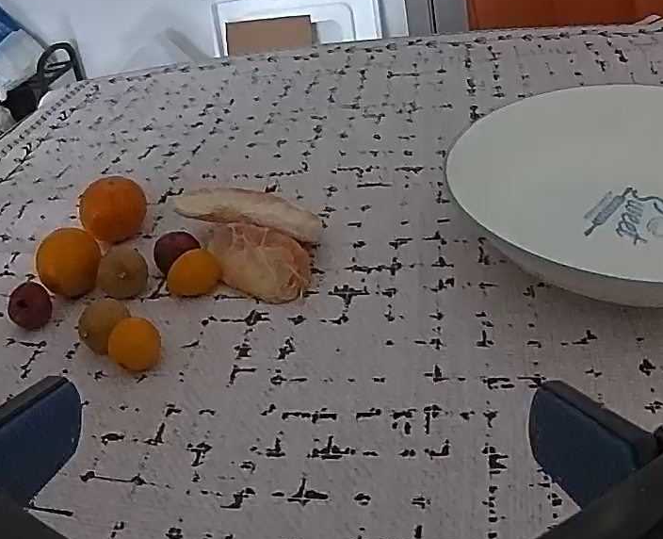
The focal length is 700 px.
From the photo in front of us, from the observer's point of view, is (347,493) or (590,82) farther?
(590,82)

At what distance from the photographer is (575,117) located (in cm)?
40.2

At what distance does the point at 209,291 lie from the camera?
35.9cm

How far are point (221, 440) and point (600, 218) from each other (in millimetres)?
221

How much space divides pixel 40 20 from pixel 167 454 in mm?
2052

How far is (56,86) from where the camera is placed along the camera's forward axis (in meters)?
1.98

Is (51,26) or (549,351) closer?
(549,351)

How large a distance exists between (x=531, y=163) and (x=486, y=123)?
3.5cm

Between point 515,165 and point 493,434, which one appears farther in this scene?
point 515,165

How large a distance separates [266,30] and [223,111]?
1.39 m

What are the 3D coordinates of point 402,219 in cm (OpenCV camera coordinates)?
(3.9, -2.8, 38.8)

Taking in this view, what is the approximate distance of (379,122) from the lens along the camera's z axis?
1.608 feet

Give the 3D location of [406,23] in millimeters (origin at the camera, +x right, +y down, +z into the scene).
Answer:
(206, -659, 1808)

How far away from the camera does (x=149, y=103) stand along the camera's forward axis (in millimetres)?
622

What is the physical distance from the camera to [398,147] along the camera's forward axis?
0.46 m

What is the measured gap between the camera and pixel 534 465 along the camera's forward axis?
23.9 centimetres

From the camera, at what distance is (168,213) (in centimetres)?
43.7
